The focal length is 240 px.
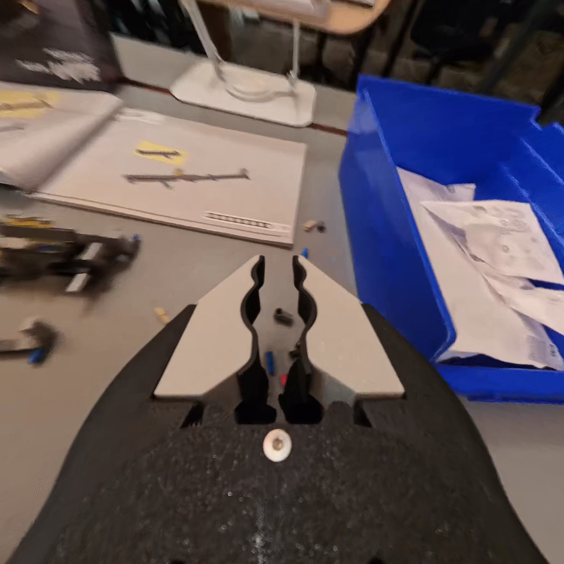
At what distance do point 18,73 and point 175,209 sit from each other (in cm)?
33.3

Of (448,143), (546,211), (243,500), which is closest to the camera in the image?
(243,500)

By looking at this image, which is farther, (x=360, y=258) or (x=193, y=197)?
(x=193, y=197)

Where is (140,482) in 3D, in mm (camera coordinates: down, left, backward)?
(38, 26, -44)

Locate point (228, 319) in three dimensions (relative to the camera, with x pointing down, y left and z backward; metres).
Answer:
(0.014, 0.020, -0.087)

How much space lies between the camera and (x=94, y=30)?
30.8cm

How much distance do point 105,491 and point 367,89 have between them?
1.120ft

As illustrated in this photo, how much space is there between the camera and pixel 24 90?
0.319 meters

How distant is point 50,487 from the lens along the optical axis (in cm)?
13.3

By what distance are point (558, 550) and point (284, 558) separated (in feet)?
0.794

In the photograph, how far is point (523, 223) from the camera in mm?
244

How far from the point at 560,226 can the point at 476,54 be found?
219.2 cm

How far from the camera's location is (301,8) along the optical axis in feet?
0.839

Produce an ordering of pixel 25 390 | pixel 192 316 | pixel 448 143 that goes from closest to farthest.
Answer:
pixel 192 316 → pixel 25 390 → pixel 448 143

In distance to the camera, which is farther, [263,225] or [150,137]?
[150,137]

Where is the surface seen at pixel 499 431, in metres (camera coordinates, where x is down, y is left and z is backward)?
(0.114, -0.166, -0.181)

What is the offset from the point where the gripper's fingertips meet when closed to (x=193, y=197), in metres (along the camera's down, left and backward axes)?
(-0.078, 0.097, -0.108)

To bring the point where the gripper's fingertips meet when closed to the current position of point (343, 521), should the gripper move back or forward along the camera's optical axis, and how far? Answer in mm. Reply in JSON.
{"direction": "back", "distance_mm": 112}

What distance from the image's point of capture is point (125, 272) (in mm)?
207

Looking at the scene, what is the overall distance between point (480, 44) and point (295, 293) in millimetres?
2341

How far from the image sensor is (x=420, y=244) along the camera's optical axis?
0.128 metres

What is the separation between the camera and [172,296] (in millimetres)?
201

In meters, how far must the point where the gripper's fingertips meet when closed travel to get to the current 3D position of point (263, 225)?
0.111

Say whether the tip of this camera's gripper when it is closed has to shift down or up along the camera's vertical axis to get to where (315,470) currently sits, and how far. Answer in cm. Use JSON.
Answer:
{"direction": "down", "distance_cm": 5.2}

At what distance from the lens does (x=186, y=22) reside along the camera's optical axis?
1527 mm

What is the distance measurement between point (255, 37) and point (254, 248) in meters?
3.339

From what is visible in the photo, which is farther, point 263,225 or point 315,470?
point 263,225
